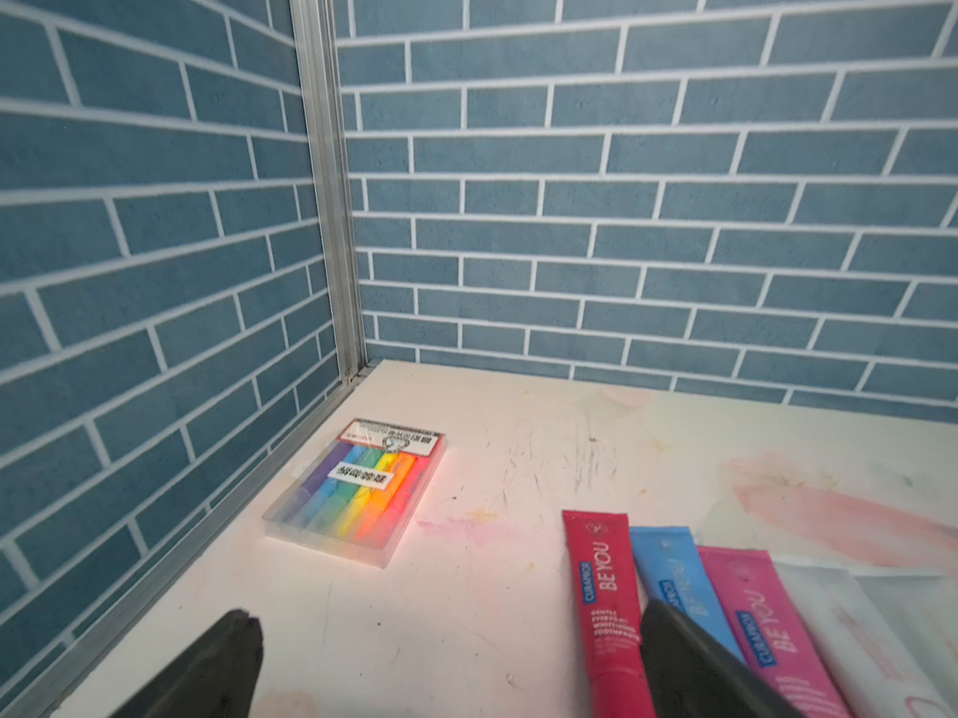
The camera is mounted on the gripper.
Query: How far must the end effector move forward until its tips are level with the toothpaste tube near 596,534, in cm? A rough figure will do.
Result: around 14 cm
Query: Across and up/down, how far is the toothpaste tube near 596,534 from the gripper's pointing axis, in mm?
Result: right 100 mm and down 126 mm
